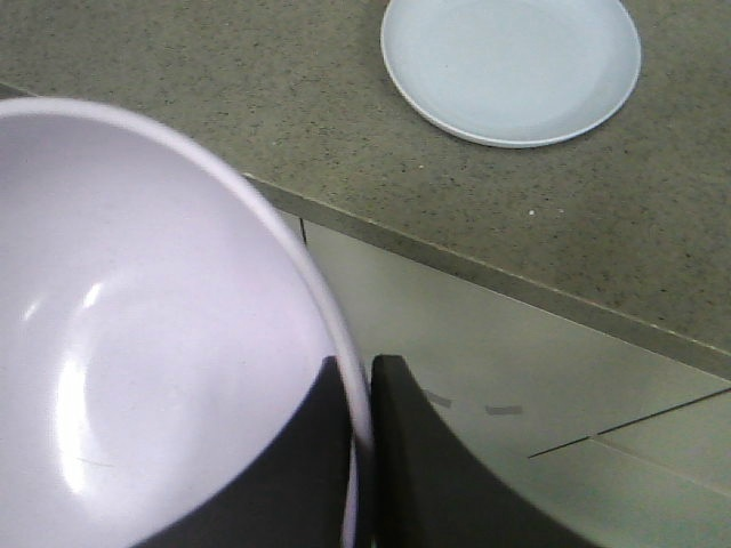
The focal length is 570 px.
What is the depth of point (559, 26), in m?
0.513
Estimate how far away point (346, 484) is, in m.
0.080
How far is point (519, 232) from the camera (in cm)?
43.9
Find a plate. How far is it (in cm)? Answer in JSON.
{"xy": [504, 73], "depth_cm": 49.9}
